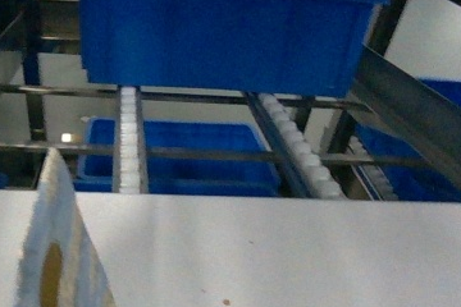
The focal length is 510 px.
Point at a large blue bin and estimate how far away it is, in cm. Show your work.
Position in the image: (264, 51)
Endpoints: (81, 16), (363, 33)
Span in pixels = sqrt((363 - 81)^2 + (33 - 16)^2) = 283 px
Real span ≈ 43.0 cm
Depth = focal length * real span / span in pixels = 510 * 43.0 / 283 = 77.5 cm
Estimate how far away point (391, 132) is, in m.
0.82
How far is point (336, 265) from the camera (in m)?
0.40
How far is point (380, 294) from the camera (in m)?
0.38
